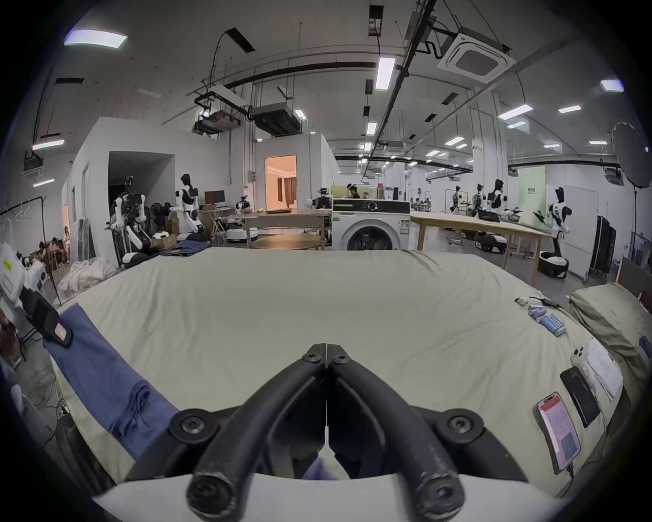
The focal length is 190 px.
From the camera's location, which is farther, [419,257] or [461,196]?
[461,196]

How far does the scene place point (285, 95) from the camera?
5506 millimetres

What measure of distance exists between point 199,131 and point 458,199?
8549mm

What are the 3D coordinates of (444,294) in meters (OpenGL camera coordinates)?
(0.365, -0.102, -0.519)

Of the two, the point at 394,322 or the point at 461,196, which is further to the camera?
the point at 461,196

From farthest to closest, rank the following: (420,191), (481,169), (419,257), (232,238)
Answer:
(420,191), (481,169), (232,238), (419,257)

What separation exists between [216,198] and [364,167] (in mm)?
5877

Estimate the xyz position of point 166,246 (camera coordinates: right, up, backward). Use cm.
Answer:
(-254.1, 23.0, -238.4)

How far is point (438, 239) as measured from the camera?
167.40 inches

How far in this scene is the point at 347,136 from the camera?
7.729 meters

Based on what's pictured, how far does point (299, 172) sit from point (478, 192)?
5489 millimetres

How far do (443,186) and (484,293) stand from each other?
809.2 cm

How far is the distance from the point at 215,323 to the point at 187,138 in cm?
590.5

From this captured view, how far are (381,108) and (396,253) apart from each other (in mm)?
8693

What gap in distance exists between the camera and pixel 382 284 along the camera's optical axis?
60.3 centimetres

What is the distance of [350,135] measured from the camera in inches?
302.68

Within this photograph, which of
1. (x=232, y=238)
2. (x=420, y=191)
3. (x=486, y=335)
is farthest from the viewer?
(x=420, y=191)

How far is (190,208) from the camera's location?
313.2cm

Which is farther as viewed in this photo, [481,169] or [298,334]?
[481,169]

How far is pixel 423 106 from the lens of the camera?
5.728 m

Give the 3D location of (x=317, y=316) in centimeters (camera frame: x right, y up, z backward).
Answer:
(-2.0, -13.2, -45.0)

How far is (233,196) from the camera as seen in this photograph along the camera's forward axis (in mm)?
5582

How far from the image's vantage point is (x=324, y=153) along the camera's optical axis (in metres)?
6.044
